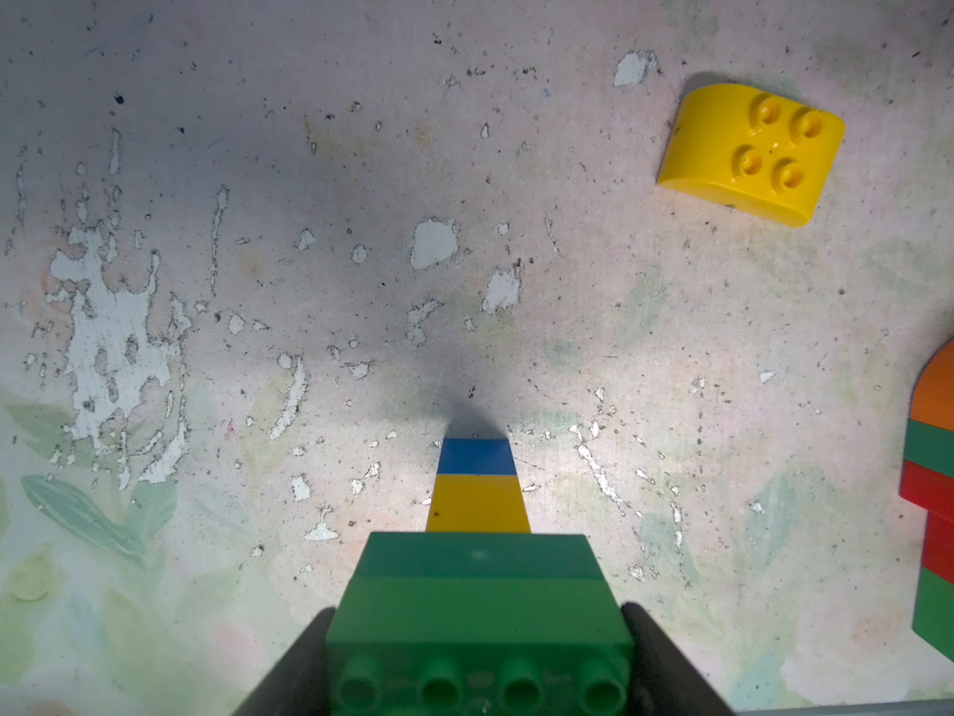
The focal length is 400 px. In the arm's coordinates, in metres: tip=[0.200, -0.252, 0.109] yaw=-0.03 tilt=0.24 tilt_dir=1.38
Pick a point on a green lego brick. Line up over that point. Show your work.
Green lego brick: pixel (398, 553)
Where the gripper would land: (471, 451)
Gap right in the picture ≈ -0.018 m
Gap up in the picture ≈ 0.018 m, ignoring height (the point only appears below the landing spot because of the viewpoint)
Picture right, in the arm's axes = (cos(yaw), sin(yaw)) = (cos(-0.03), sin(-0.03)) = (1.000, -0.030)
Picture up, in the arm's axes = (-sin(yaw), cos(yaw)) = (0.030, 1.000)
Move = gap right × picture right + gap up × picture up = -0.018 × (1.000, -0.030) + 0.018 × (0.030, 1.000) = (-0.017, 0.019) m
New position = tip + move = (0.200, -0.252) + (-0.017, 0.019) = (0.183, -0.233) m
Length of the move = √((-0.017)² + 0.019²) = 0.025 m
Already lined up (within 0.02 m)? 0.025 ≥ 0.02, so no
